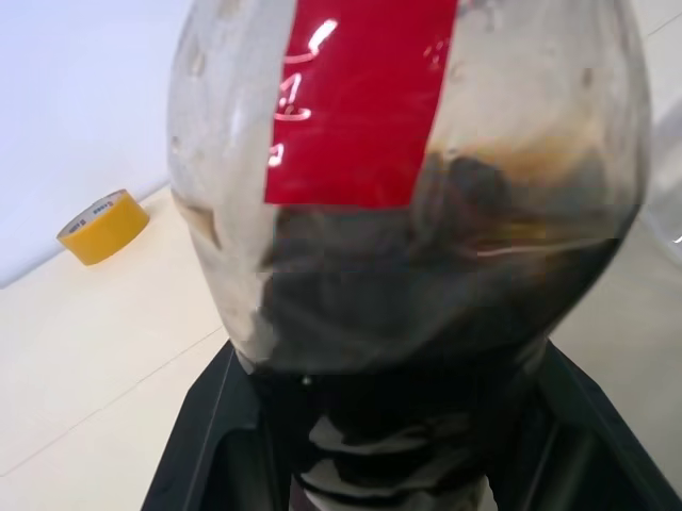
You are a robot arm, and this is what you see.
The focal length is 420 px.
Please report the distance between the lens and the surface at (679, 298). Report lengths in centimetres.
13.3cm
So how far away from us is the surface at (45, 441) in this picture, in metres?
0.232m
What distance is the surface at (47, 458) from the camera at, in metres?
0.220m
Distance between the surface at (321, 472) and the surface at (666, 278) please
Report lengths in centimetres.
13.8cm
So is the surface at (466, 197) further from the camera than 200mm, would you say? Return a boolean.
False
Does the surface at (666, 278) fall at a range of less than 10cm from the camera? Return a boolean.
False
